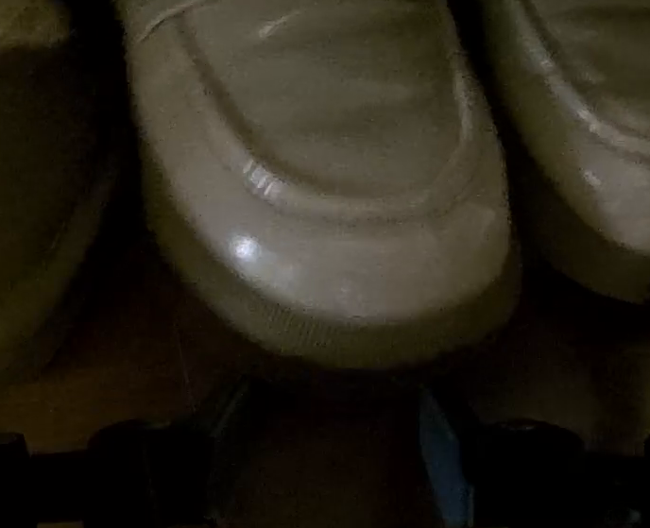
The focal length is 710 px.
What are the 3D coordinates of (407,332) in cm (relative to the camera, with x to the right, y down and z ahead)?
(1.8, 1.5, 15.0)

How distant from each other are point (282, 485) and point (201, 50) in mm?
100

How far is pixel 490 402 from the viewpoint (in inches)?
6.81

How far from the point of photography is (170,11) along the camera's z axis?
14.7cm

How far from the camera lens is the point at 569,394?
17.5 cm

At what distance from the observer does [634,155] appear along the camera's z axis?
166 millimetres

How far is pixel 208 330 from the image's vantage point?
0.583ft

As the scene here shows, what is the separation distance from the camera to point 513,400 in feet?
0.57

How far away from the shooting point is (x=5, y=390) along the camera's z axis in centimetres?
16.5

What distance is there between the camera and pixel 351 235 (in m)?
0.14

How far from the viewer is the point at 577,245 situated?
0.582ft

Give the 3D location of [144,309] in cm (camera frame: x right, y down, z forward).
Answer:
(-4.7, 1.2, 18.0)

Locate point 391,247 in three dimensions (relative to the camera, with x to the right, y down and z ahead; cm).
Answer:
(1.4, -0.3, 14.5)
